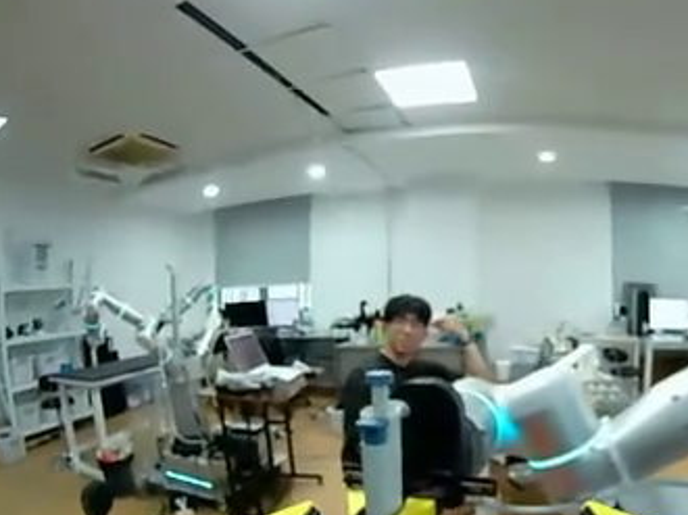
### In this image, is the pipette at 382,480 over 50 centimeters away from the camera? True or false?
false

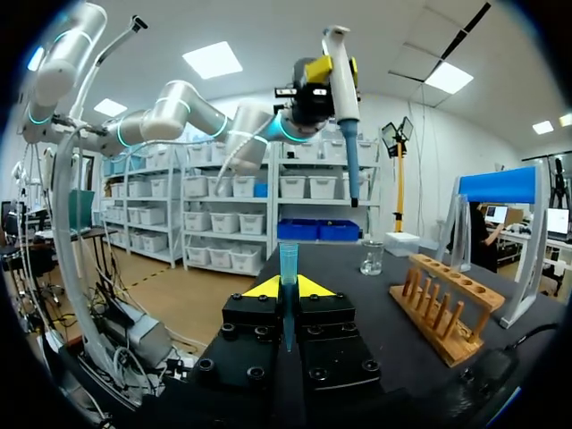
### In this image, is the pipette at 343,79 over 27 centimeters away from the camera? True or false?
false

